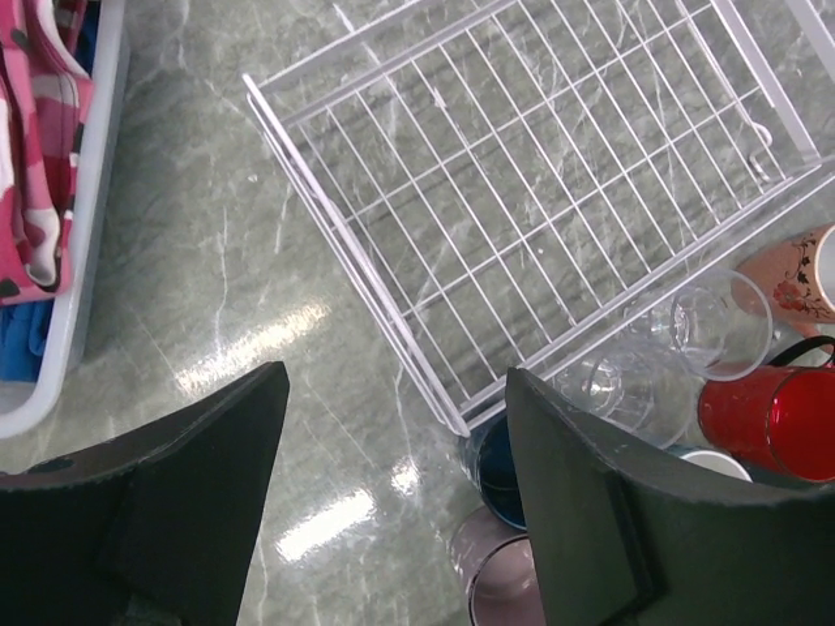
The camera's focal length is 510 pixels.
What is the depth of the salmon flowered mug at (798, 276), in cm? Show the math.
True size ≈ 7.1 cm
Endpoints: (783, 242), (818, 322)
Size in pixels = √((818 − 783)² + (322 − 242)²) = 87 px
Distance from the camera = focal length × true size ÷ size in pixels = 510 × 7.1 ÷ 87 = 41.6 cm
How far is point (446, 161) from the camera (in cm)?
45.0
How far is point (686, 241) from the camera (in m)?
0.476
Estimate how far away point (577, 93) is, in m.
0.471
